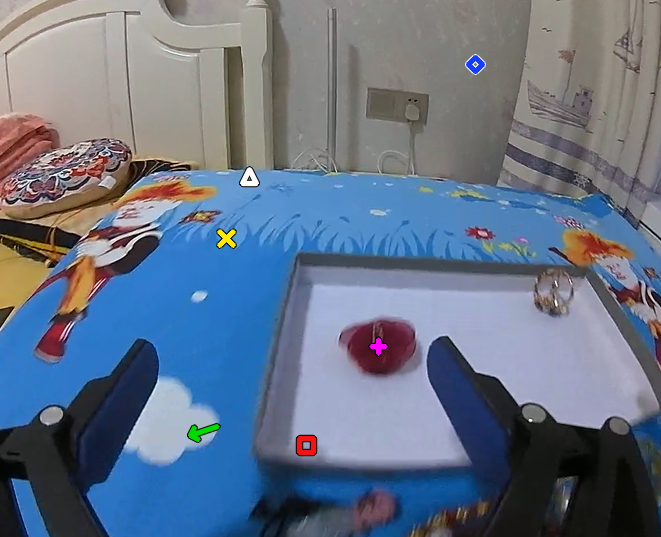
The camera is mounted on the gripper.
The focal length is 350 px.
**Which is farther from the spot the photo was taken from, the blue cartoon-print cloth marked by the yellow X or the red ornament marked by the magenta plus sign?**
The blue cartoon-print cloth.

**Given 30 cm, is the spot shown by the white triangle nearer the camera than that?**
Nope.

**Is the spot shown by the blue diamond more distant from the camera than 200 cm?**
Nope.

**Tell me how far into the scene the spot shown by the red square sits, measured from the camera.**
17.2 cm.

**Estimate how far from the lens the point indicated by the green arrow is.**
17.1 cm.

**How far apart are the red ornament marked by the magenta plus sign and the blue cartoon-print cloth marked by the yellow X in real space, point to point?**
20.9 cm.

